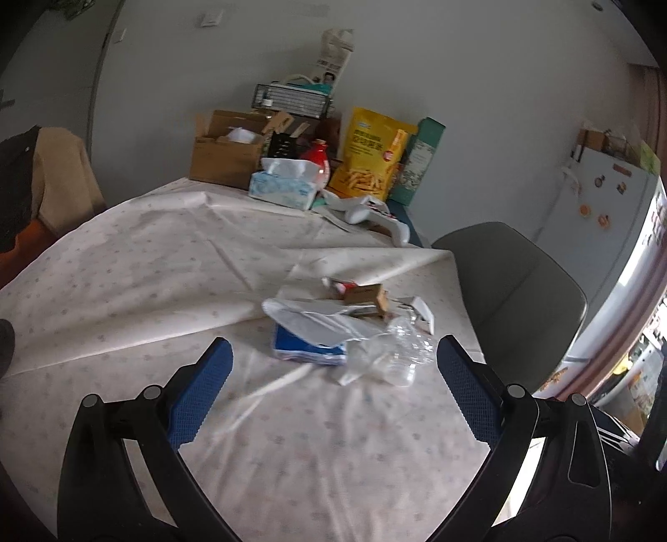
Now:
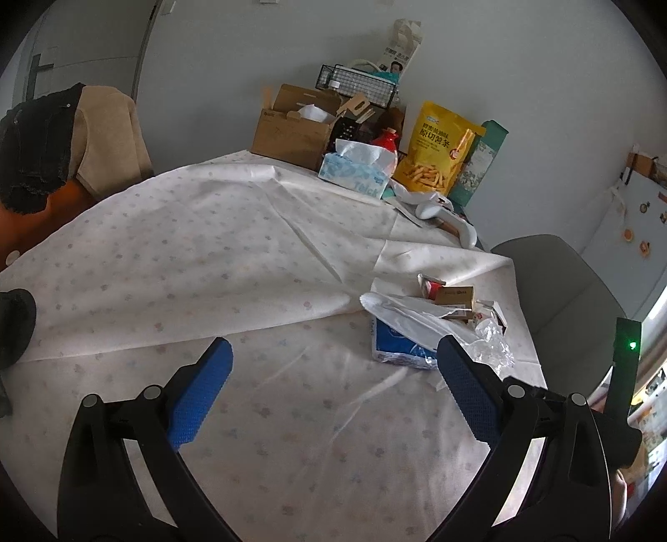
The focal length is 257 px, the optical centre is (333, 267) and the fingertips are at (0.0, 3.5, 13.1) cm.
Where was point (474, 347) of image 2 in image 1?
[380, 341]
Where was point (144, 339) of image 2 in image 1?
[93, 349]
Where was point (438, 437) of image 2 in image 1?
[343, 428]
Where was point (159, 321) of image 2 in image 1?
[102, 334]
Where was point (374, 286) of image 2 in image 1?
[281, 292]
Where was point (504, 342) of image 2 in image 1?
[425, 336]
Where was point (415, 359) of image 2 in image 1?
[315, 356]
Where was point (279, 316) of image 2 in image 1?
[192, 324]
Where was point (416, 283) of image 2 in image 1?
[323, 286]
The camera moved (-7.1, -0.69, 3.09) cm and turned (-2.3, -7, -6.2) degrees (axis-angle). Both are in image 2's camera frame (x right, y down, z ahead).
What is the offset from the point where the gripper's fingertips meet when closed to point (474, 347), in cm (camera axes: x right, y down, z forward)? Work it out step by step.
In image 1: (380, 341)
Lens distortion: too large to triangulate
Depth by eye ≈ 22.5 cm
Right of the camera ≈ 14.5 cm
Down from the camera ≈ 8.3 cm
Offset = (right, down, depth) − fingertips = (14.5, 8.3, 22.5) − (0.0, 3.5, 13.1) = (14.5, 4.8, 9.4) cm
Between the fingers? no
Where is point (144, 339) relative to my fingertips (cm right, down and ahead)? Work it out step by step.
In image 1: (93, 349)
Lens distortion: too large to triangulate
Depth by eye ≈ 14.9 cm
Right of the camera ≈ -14.2 cm
Down from the camera ≈ 5.4 cm
Offset = (right, down, depth) − fingertips = (-14.2, 5.4, 14.9) − (0.0, 3.5, 13.1) = (-14.2, 1.9, 1.8) cm
Between the fingers? no
